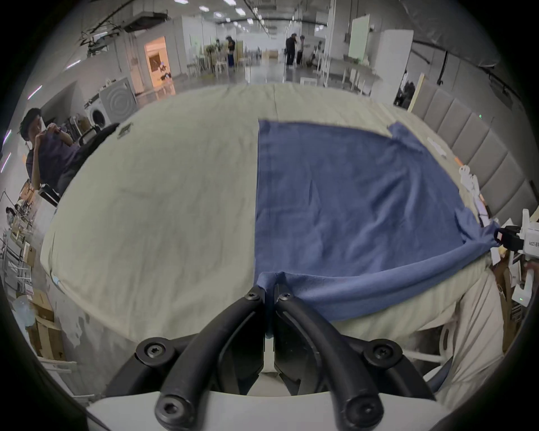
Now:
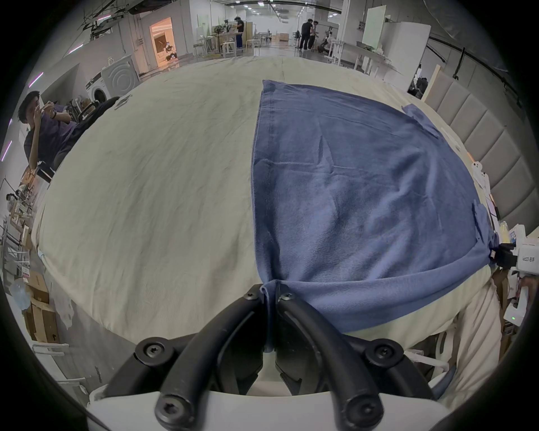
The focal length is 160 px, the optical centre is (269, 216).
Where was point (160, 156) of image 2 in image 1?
[177, 201]
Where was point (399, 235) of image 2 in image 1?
[375, 258]
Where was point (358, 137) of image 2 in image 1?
[343, 174]
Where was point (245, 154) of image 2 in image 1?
[250, 202]
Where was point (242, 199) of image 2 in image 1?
[252, 241]
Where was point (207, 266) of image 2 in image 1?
[231, 293]
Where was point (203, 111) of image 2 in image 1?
[209, 156]
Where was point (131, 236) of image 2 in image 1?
[163, 272]
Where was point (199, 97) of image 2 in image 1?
[202, 138]
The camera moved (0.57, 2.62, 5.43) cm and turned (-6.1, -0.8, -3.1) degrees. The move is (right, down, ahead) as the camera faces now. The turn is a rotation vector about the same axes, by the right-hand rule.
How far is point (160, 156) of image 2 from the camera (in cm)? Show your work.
Match in image 1: (177, 201)
Lens distortion: too large to triangulate
Depth ≈ 18.0 cm
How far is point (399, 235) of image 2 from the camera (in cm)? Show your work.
Match in image 1: (375, 258)
Lens distortion: too large to triangulate
Depth ≈ 13.6 cm
